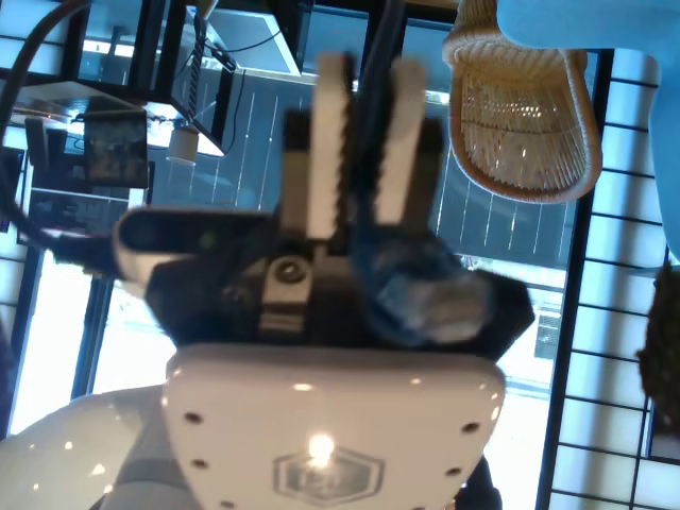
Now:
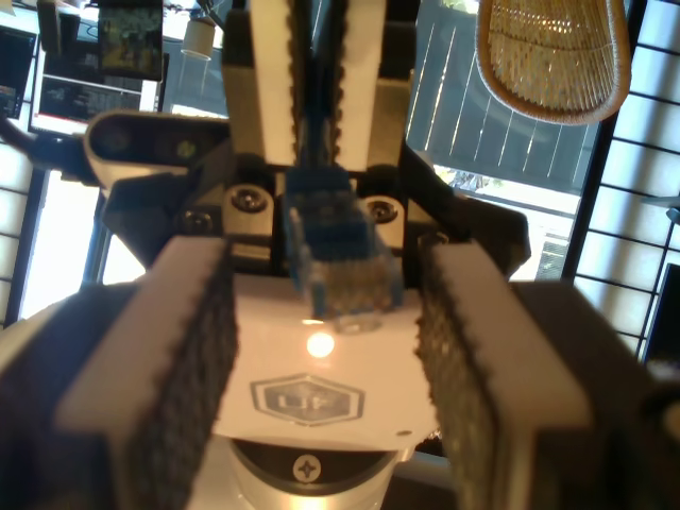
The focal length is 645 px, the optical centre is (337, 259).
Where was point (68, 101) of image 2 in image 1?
[56, 212]
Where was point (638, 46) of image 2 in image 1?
[605, 126]
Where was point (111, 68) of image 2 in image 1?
[98, 178]
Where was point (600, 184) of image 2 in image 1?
[585, 258]
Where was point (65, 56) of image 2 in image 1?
[52, 169]
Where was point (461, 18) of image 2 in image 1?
[434, 110]
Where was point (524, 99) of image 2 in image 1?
[501, 182]
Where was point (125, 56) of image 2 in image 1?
[112, 167]
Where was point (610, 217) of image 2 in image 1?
[598, 290]
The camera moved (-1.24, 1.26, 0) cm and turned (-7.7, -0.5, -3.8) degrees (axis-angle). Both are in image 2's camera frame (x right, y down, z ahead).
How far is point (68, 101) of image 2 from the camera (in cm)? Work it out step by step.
Same point in image 1: (56, 212)
Lens distortion: small
Without the rotation = (56, 212) rotated by (7.7, 0.5, 3.8) degrees = (64, 105)
Disparity in x = 64 - 68 = -4 px, too small to triangulate
Depth ≈ 210.9 cm
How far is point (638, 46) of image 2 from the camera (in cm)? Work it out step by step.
Same point in image 1: (605, 126)
Lens distortion: small
Without the rotation = (605, 126) rotated by (7.7, 0.5, 3.8) degrees = (633, 51)
Disparity in x = 633 - 638 = -5 px, too small to triangulate
Depth ≈ 219.3 cm
